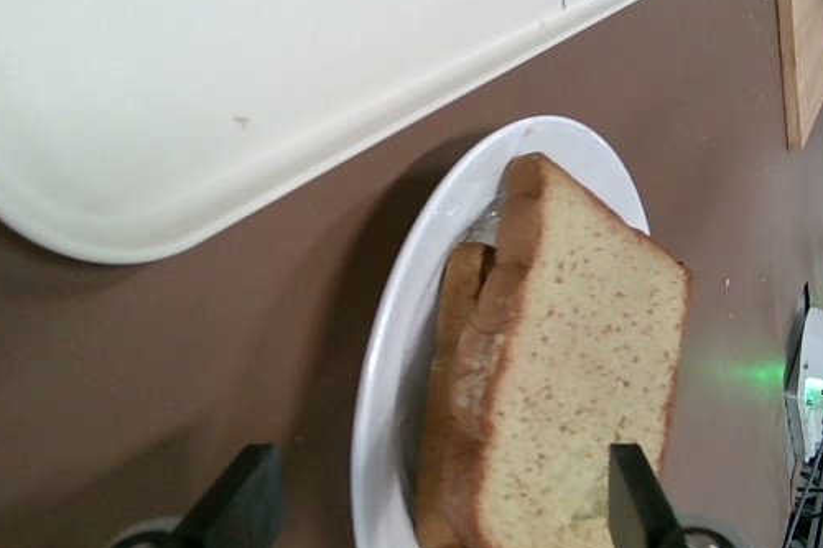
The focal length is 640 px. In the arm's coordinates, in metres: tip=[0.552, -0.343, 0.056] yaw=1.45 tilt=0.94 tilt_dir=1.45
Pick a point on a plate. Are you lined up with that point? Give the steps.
Plate: pixel (389, 405)
Where the gripper would land if lowered straight down: (367, 437)
Gap right in the picture ≈ 0.019 m
Gap up in the picture ≈ 0.001 m
Picture right, in the arm's axes = (cos(yaw), sin(yaw)) = (cos(1.45), sin(1.45)) = (0.121, 0.993)
Picture up, in the arm's axes = (-sin(yaw), cos(yaw)) = (-0.993, 0.121)
Move = gap right × picture right + gap up × picture up = 0.019 × (0.121, 0.993) + 0.001 × (-0.993, 0.121) = (0.001, 0.019) m
Goal = tip + move = (0.552, -0.343) + (0.001, 0.019) = (0.553, -0.324) m
Distance to move = √(0.001² + 0.019²) = 0.019 m
Lined up (within 0.02 m)? 0.019 < 0.02, so yes
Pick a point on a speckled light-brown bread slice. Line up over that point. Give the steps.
Speckled light-brown bread slice: pixel (568, 351)
Where the gripper would land if lowered straight down: (367, 437)
Gap right in the picture ≈ 0.078 m
Gap up in the picture ≈ 0.010 m
Picture right, in the arm's axes = (cos(yaw), sin(yaw)) = (cos(1.45), sin(1.45)) = (0.121, 0.993)
Picture up, in the arm's axes = (-sin(yaw), cos(yaw)) = (-0.993, 0.121)
Move = gap right × picture right + gap up × picture up = 0.078 × (0.121, 0.993) + 0.010 × (-0.993, 0.121) = (0.000, 0.079) m
Goal = tip + move = (0.552, -0.343) + (0.000, 0.079) = (0.552, -0.264) m
Distance to move = √(0.000² + 0.079²) = 0.079 m
Already lined up (within 0.02 m)? 0.079 ≥ 0.02, so no
